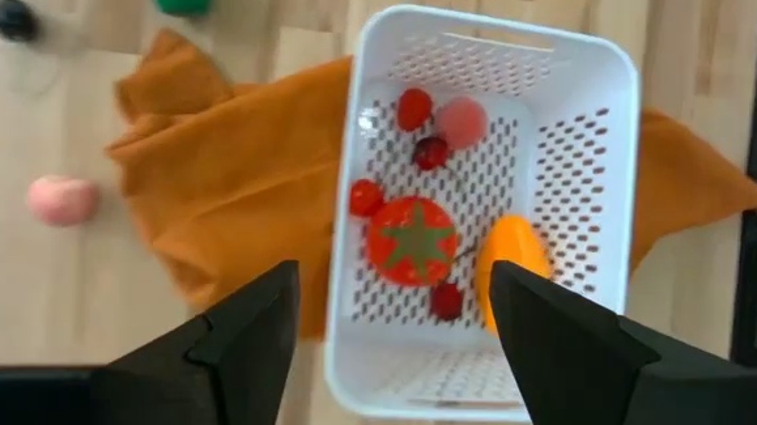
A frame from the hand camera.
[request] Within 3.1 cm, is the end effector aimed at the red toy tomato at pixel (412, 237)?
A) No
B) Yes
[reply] A
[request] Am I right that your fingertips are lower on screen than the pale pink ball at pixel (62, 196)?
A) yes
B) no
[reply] A
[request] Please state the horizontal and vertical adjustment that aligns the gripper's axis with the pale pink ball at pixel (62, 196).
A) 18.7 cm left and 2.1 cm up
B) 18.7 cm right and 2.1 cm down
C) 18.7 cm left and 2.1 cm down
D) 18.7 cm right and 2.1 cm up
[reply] C
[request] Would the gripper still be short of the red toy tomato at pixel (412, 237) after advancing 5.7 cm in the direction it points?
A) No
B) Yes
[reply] B
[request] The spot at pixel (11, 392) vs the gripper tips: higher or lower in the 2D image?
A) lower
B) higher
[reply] A
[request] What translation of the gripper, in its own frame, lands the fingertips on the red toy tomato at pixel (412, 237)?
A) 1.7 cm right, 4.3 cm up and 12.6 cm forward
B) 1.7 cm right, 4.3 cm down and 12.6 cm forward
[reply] B
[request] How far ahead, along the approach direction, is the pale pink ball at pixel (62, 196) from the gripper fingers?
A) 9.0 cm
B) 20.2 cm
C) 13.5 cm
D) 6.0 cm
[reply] C
